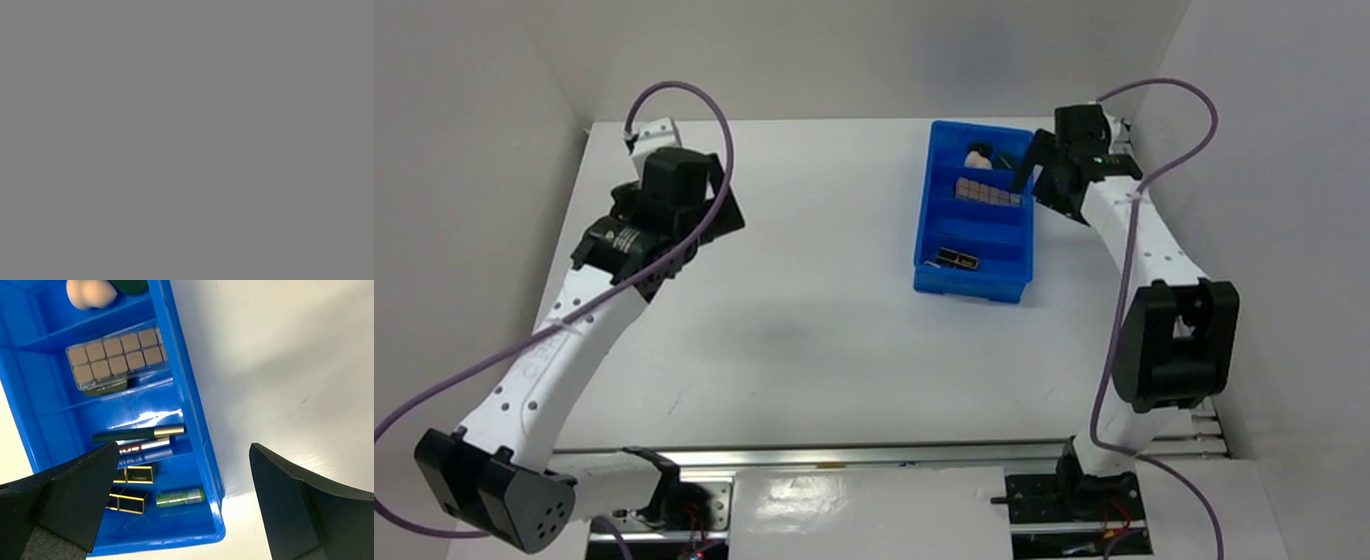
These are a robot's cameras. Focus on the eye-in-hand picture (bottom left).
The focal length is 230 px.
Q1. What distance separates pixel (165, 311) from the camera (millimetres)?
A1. 206 mm

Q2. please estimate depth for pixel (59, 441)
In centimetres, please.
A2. 29.3 cm

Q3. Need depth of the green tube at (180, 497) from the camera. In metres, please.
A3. 0.301 m

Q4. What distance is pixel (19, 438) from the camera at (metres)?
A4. 0.357 m

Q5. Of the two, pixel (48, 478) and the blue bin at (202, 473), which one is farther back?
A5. the blue bin at (202, 473)

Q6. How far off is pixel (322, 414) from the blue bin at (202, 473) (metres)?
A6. 0.167 m

